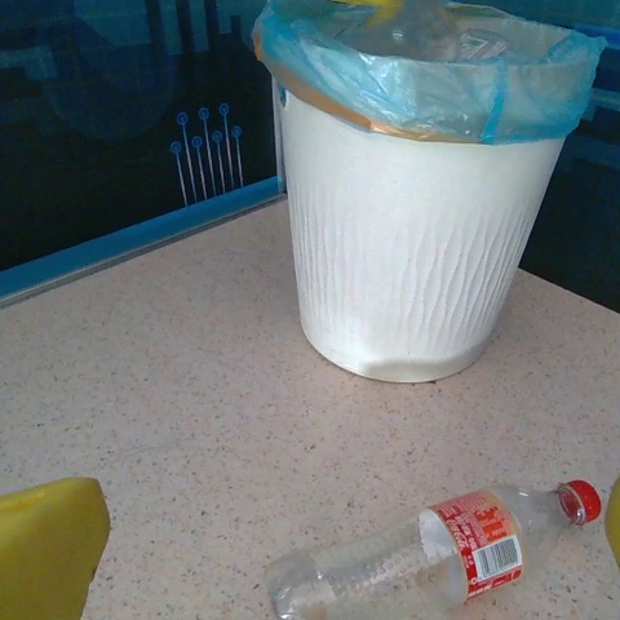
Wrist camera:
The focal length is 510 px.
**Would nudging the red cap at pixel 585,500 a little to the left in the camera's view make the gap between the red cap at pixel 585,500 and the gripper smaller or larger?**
smaller

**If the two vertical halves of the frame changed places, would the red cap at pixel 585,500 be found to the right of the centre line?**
no

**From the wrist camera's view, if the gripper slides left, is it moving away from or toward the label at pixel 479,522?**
away from

